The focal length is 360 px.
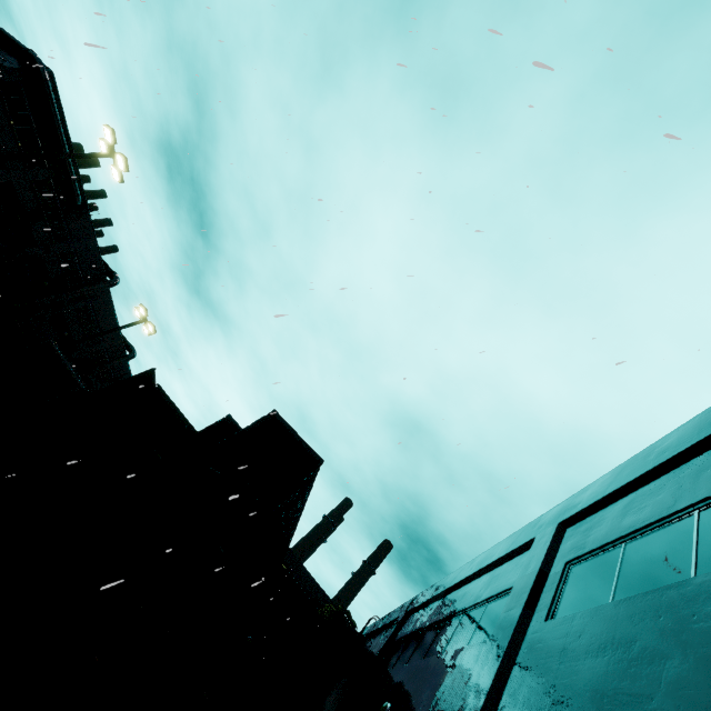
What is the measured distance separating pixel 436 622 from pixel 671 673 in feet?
33.8

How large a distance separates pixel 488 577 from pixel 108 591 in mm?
10274

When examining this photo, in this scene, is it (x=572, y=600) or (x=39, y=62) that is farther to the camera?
(x=39, y=62)

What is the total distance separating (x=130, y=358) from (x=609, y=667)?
205 feet

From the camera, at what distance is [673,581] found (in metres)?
5.00

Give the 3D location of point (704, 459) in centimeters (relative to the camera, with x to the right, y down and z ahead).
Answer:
(607, 180, 617)

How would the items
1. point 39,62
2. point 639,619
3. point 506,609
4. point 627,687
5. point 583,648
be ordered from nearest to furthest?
point 627,687, point 639,619, point 583,648, point 506,609, point 39,62

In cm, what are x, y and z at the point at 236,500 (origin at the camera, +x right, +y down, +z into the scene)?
(-304, 369, 905)

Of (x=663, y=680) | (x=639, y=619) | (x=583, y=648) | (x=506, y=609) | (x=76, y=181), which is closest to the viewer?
(x=663, y=680)

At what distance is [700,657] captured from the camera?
3.78m

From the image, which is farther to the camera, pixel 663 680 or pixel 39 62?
pixel 39 62

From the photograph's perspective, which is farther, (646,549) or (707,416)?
(707,416)

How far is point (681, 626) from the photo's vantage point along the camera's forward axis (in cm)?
423

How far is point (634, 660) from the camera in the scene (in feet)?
14.6

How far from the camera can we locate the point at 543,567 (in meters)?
7.99

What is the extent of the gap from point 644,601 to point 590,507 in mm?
3459

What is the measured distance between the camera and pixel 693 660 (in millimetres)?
3816

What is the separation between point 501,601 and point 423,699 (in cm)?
299

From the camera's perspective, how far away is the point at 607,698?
4383 millimetres

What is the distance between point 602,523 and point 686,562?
8.54 ft

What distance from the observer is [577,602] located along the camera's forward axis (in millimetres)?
6551

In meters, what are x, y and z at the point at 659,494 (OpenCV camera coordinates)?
(5.60, 2.57, 6.55)

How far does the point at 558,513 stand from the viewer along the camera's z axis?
9.38 m
